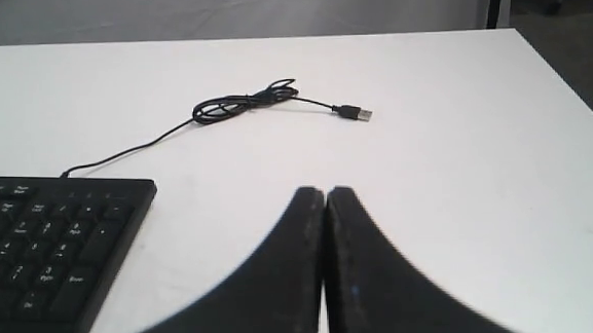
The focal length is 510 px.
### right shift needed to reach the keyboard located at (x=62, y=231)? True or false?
False.

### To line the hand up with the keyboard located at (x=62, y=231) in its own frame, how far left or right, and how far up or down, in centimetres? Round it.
Left by 18 cm, down by 13 cm.

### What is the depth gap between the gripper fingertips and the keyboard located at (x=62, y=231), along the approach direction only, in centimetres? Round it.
20 cm.

